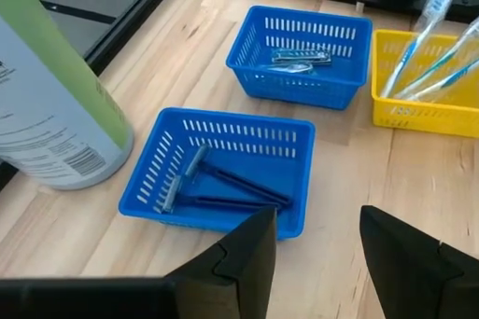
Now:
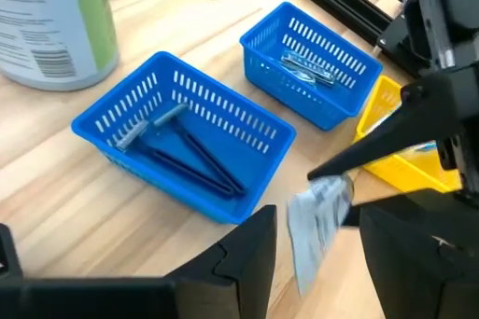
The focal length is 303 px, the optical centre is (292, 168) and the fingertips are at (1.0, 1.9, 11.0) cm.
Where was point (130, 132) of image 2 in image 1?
[169, 192]
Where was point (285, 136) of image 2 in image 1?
[306, 134]
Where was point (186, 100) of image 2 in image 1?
[203, 141]
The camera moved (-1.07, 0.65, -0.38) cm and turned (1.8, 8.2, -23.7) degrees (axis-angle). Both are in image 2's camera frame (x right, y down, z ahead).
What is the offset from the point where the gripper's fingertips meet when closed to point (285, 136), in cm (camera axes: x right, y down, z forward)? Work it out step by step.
In image 1: (306, 134)
Lens distortion: small
Corrected for the turn = (306, 134) rotated by (-1.8, -8.2, 23.7) degrees = (274, 143)
Parallax in x = 274 - 285 = -11 px
Pixels from centre = 274 - 292 = -18 px
Depth = (focal length · move right - pixels from centre · move ahead) / parallax = (303 · (-1.07) - (-18) · (-0.38)) / (-11) = (-324.21 - 6.84) / (-11) = -331.05 / (-11) = 30.1 cm
Right of the camera = (x - centre x) · depth / focal length = (285 - 292) · 30.1 / 303 = -0.7 cm
Down from the camera = (y - centre y) · depth / focal length = (136 - 168) · 30.1 / 303 = -3.2 cm
Offset = (right, down, depth) - fingertips = (-0.7, -3.2, 30.1) - (1.0, 1.9, 11.0) = (-1.7, -5.1, 19.1) cm
Is that point where the fingertips would close? no
